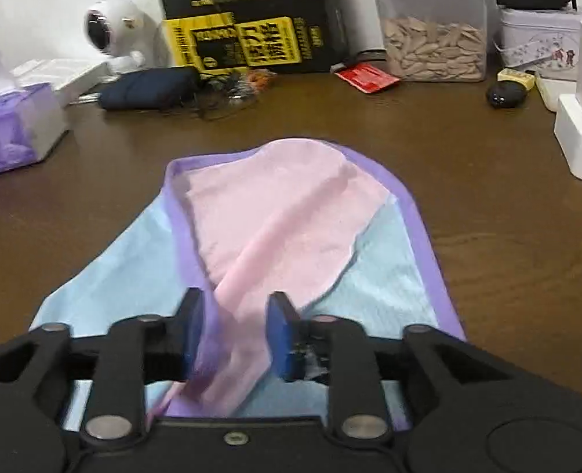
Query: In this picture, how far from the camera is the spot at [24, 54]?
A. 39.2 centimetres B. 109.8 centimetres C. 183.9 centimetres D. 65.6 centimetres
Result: D.
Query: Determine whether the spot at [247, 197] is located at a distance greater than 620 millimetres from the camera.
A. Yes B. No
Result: B.
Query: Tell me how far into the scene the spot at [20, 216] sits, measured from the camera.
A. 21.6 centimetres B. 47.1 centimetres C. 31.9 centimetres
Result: C.
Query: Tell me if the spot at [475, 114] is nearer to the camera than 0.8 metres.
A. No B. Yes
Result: B.
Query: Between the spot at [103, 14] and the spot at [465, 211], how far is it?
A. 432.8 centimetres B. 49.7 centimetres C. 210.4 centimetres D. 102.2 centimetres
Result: B.
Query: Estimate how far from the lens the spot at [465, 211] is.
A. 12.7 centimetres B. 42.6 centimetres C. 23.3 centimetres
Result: C.
